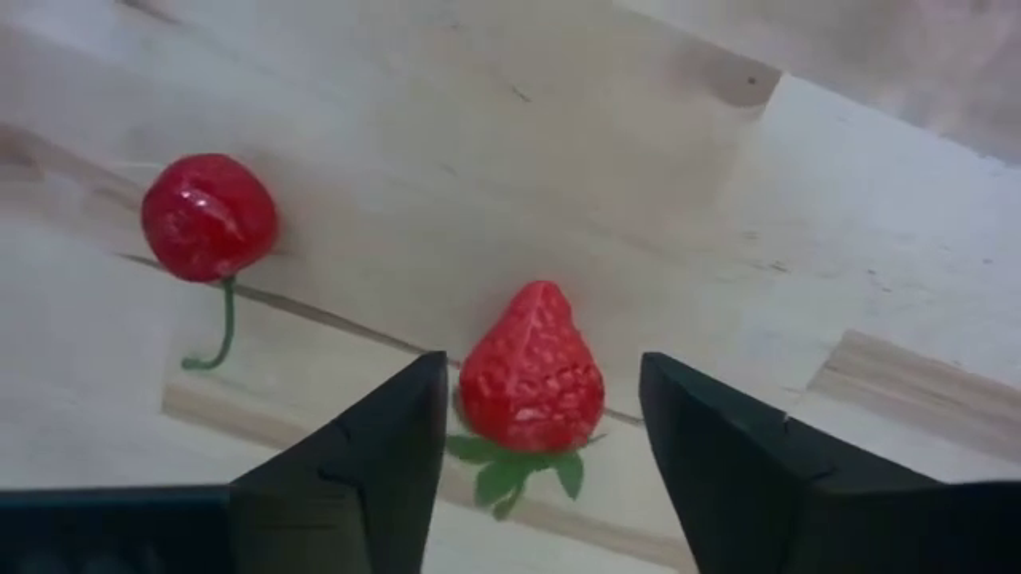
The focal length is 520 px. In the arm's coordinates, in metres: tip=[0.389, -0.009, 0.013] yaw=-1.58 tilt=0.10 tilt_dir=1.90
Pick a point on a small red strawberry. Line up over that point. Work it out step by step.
Small red strawberry: at (532, 391)
Spot straight below the gripper: (558, 376)
Gap right in the picture: about -0.005 m
Gap up in the picture: about 0.002 m
Picture right, in the arm's axes = (cos(yaw), sin(yaw)) = (cos(-1.58), sin(-1.58)) = (-0.009, -1.000)
Picture up, in the arm's axes = (-sin(yaw), cos(yaw)) = (1.000, -0.009)
Move = gap right * picture right + gap up * picture up = -0.005 * (-0.009, -1.000) + 0.002 * (1.000, -0.009) = (0.002, 0.005) m
Target = tip + move = (0.389, -0.009) + (0.002, 0.005) = (0.391, -0.004) m
Length of the move = sqrt(0.002^2 + 0.005^2) = 0.005 m
Lined up before moving (within 0.02 m)? 0.005 < 0.02, so yes
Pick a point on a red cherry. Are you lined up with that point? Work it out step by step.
Red cherry: at (209, 216)
Spot straight below the gripper: (558, 376)
Gap right in the picture: about -0.067 m
Gap up in the picture: about 0.034 m
Picture right, in the arm's axes = (cos(yaw), sin(yaw)) = (cos(-1.58), sin(-1.58)) = (-0.009, -1.000)
Picture up, in the arm's axes = (-sin(yaw), cos(yaw)) = (1.000, -0.009)
Move = gap right * picture right + gap up * picture up = -0.067 * (-0.009, -1.000) + 0.034 * (1.000, -0.009) = (0.035, 0.067) m
Target = tip + move = (0.389, -0.009) + (0.035, 0.067) = (0.424, 0.058) m
Length of the move = sqrt(0.035^2 + 0.067^2) = 0.076 m
Lined up (within 0.02 m)? 0.076 >= 0.02, so no
